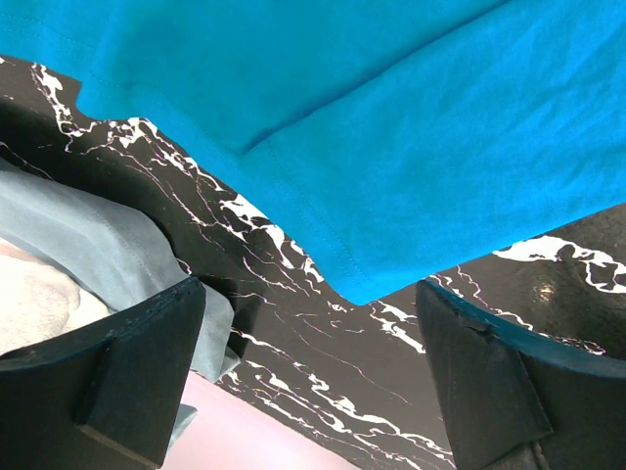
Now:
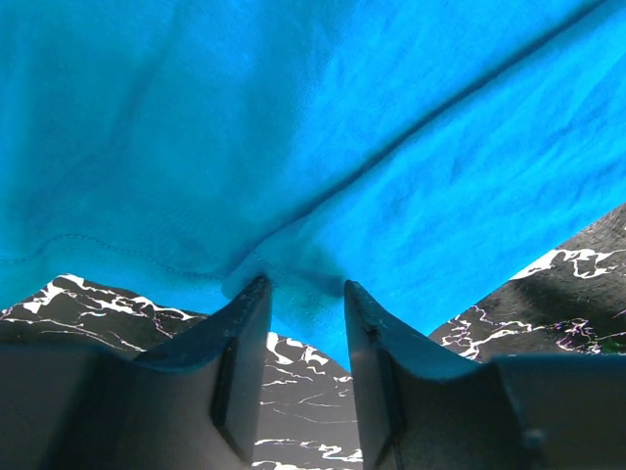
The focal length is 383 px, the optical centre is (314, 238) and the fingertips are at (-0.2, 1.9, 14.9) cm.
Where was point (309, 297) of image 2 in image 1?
[302, 196]
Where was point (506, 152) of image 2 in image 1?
[495, 98]
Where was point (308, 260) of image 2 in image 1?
[306, 160]
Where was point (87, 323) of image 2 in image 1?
[154, 168]
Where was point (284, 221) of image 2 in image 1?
[293, 117]
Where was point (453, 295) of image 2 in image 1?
[436, 245]
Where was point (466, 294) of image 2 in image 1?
[449, 248]
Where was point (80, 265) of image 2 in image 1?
[155, 115]
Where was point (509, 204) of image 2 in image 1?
[501, 160]
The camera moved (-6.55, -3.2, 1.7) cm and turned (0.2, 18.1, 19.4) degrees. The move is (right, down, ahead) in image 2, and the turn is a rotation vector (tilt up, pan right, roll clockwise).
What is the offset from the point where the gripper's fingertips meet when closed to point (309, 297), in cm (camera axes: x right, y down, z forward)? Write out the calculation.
Match in image 1: (302, 196)
Lens distortion: small
Without the rotation = (302, 196) rotated by (-0.2, -18.1, -19.4) degrees = (163, 223)
Disparity in x = 163 - 309 = -146 px
Pixels from centre = 163 - 314 = -151 px
Depth = (focal length * move right - pixels from centre * move ahead) / disparity = (383 * (-6.55) - (-151) * 1.7) / (-146) = (-2508.65 - (-256.7)) / (-146) = -2251.95 / (-146) = 15.4 cm
Right of the camera = (x - centre x) * depth / focal length = (309 - 314) * 15.4 / 383 = -0.2 cm
Down from the camera = (y - centre y) * depth / focal length = (297 - 238) * 15.4 / 383 = 2.4 cm
Offset = (right, down, depth) - fingertips = (-0.2, 2.4, 15.4) - (-0.2, 1.9, 14.9) = (0.0, 0.5, 0.5) cm
Between the fingers? yes
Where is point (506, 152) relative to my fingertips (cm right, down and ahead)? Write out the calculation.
Match in image 1: (495, 98)
Lens distortion: small
Without the rotation = (495, 98) rotated by (-0.2, -18.1, -19.4) degrees = (314, 80)
Disparity in x = 314 - 506 = -192 px
Pixels from centre = 314 - 314 = 0 px
Depth = (focal length * move right - pixels from centre * move ahead) / disparity = (383 * (-6.55) - 0 * 1.7) / (-192) = (-2508.65 - 0) / (-192) = -2508.65 / (-192) = 13.1 cm
Right of the camera = (x - centre x) * depth / focal length = (506 - 314) * 13.1 / 383 = 6.6 cm
Down from the camera = (y - centre y) * depth / focal length = (152 - 238) * 13.1 / 383 = -2.9 cm
Offset = (right, down, depth) - fingertips = (6.6, -2.9, 13.1) - (-0.2, 1.9, 14.9) = (6.8, -4.8, -1.8) cm
Between the fingers? no
